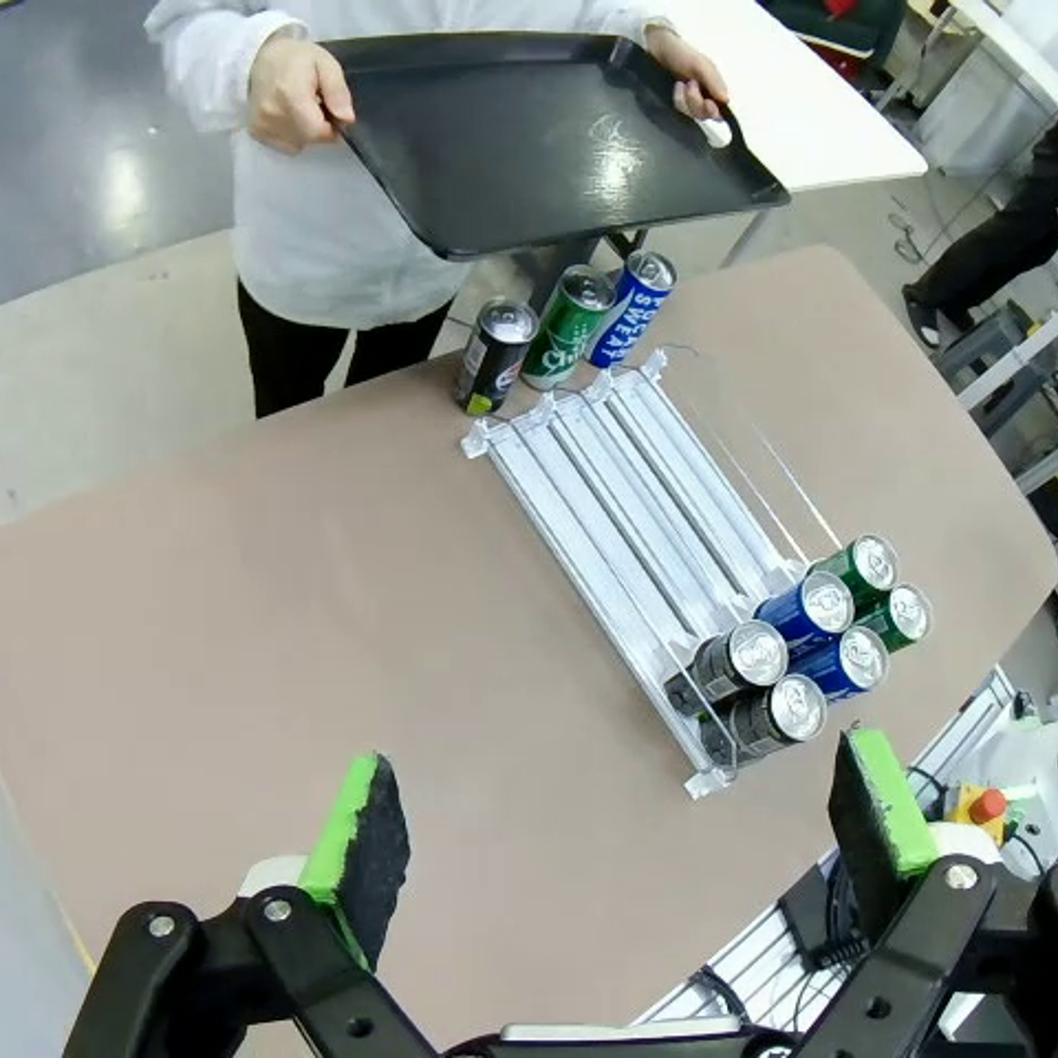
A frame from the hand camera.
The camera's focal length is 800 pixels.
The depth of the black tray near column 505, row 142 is 605 mm.
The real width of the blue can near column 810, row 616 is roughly 67 mm.
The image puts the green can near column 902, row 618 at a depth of 631 mm.
